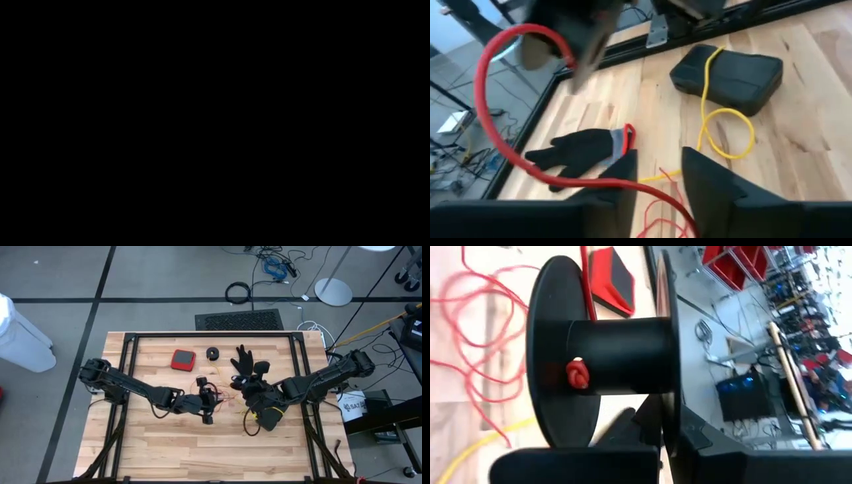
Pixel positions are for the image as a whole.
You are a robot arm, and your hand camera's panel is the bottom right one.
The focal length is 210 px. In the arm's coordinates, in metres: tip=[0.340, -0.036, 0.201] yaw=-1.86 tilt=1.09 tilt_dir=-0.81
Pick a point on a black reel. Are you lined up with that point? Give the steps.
Black reel: pixel (618, 355)
Where the gripper would land if lowered vertically: (525, 447)
Error right in the image ≈ -0.034 m (measured parallel to the ground, though from here the point appears right of the landing spot)
Error up in the image ≈ 0.012 m
Image right, in the arm's axes = (cos(yaw), sin(yaw)) = (cos(-1.86), sin(-1.86)) = (-0.285, -0.958)
Image up, in the arm's axes = (-sin(yaw), cos(yaw)) = (0.958, -0.285)
Move = error right × image right + error up × image up = -0.034 × (-0.285, -0.958) + 0.012 × (0.958, -0.285) = (0.021, 0.029) m
Goal = tip + move = (0.340, -0.036) + (0.021, 0.029) = (0.361, -0.007) m
Length of the move = √(0.021² + 0.029²) = 0.036 m
Lined up (within 0.02 m)? 0.036 ≥ 0.02, so no
